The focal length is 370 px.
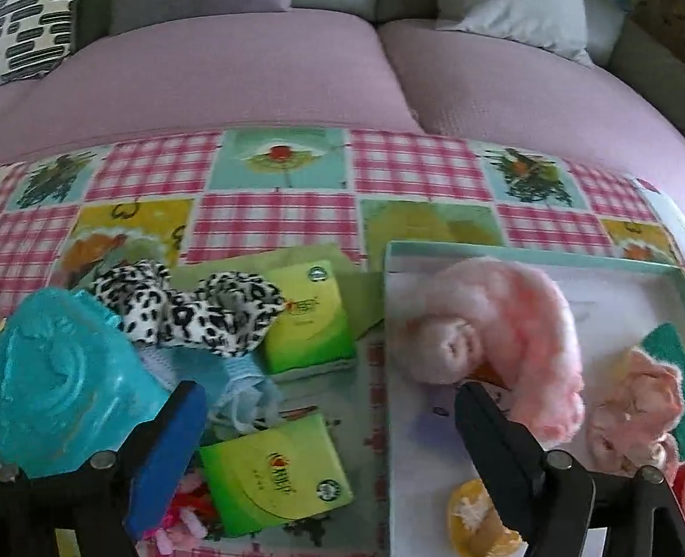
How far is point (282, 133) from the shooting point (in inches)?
12.70

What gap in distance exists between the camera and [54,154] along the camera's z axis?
12.60 inches

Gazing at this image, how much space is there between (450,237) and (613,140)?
40.9 centimetres

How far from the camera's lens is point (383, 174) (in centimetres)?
29.7

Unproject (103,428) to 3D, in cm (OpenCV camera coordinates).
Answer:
(-8.5, 5.3, 10.1)

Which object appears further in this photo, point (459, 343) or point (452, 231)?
point (452, 231)

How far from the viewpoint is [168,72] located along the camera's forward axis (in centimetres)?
41.5

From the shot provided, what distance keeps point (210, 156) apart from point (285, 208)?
0.10 meters

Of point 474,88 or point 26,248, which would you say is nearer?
point 26,248

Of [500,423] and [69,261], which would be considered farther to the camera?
[69,261]

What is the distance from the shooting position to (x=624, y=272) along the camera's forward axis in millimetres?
233

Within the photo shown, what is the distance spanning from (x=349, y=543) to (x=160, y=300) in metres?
0.15

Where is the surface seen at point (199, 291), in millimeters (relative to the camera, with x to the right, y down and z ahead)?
(-76, 7, 183)

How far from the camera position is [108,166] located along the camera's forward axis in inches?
11.38

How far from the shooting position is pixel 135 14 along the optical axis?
52.9 cm

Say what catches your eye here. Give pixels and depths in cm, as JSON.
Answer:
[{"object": "fluffy pink scarf", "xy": [525, 331], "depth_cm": 16.2}, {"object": "teal bag", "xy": [56, 386], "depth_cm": 9.8}, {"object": "leopard-print fabric", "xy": [188, 310], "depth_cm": 14.6}]

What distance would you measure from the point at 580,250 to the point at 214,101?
0.41m

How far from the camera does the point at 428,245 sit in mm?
219
